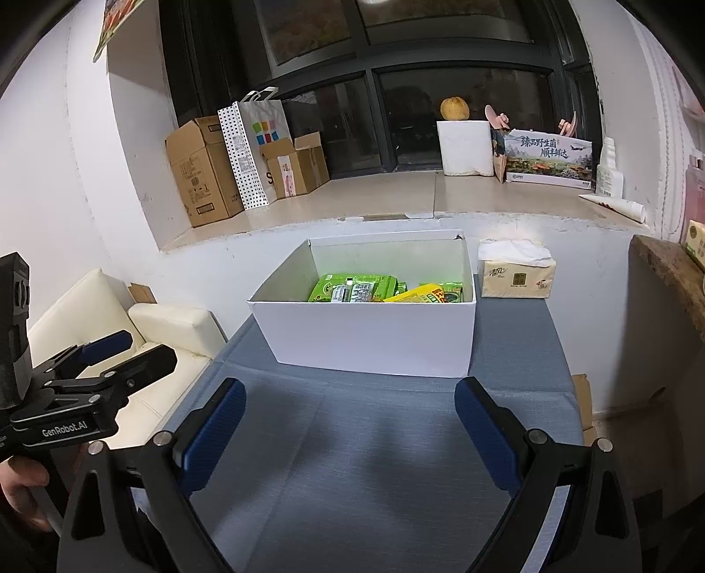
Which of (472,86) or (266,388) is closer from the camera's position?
(266,388)

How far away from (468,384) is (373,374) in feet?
0.861

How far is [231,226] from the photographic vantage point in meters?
0.729

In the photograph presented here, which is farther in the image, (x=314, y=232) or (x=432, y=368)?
(x=314, y=232)

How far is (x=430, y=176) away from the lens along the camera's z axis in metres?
0.750

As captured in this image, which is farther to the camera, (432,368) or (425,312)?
(432,368)

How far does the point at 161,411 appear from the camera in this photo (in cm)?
67.1

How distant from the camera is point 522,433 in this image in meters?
0.067

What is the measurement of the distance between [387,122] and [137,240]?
105.1 centimetres

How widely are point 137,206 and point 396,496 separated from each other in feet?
3.487

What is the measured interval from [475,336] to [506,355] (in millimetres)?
58

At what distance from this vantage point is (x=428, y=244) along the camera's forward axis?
0.430 metres

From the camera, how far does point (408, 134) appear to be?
0.838 metres

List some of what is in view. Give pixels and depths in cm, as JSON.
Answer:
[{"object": "yellow packet", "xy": [418, 295], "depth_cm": 42.2}, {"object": "tissue pack", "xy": [516, 273], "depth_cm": 38.1}]

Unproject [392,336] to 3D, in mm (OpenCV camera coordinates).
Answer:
(51, 36, 304)

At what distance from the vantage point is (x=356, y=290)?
0.439m

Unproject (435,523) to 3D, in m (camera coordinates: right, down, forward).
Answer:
(0.082, 0.204, 0.181)

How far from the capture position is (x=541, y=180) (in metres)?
0.562
